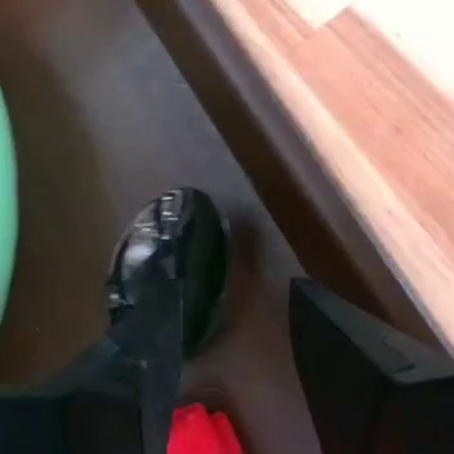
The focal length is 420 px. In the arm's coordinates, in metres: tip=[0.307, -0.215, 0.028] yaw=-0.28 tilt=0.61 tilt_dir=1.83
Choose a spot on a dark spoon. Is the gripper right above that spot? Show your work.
Dark spoon: pixel (174, 248)
Going straight down, the gripper lands at: (258, 292)
Error right in the picture ~ -0.018 m
Error up in the picture ~ 0.013 m
Picture right, in the arm's axes = (cos(yaw), sin(yaw)) = (cos(-0.28), sin(-0.28)) = (0.961, -0.276)
Picture up, in the arm's axes = (-sin(yaw), cos(yaw)) = (0.276, 0.961)
Move = error right * picture right + error up * picture up = -0.018 * (0.961, -0.276) + 0.013 * (0.276, 0.961) = (-0.014, 0.017) m
Goal = tip + move = (0.307, -0.215) + (-0.014, 0.017) = (0.293, -0.198) m
Length of the move = sqrt((-0.014)**2 + 0.017**2) = 0.022 m
Lined up (within 0.02 m)? 0.022 >= 0.02, so no
